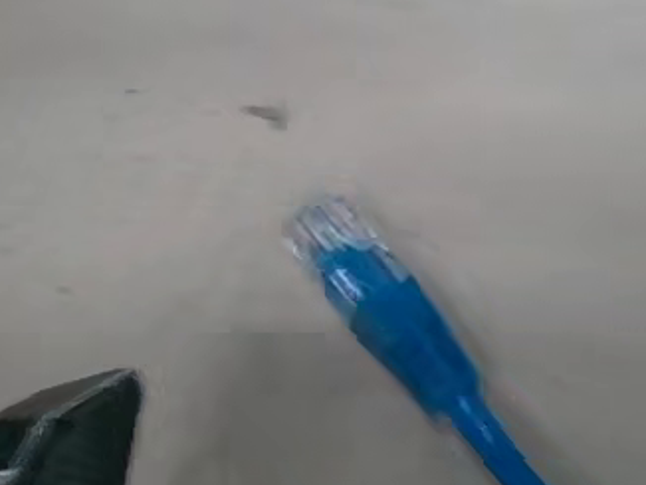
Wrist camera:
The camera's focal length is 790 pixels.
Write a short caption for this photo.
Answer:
A blue network cable with a clear plastic connector lies on a pale grey surface.
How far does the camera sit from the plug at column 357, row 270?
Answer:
12.6 cm
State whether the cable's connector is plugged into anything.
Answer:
The connector is unplugged.
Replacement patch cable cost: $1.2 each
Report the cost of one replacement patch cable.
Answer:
One replacement patch cable costs $1.2.
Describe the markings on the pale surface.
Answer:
a few small dark marks
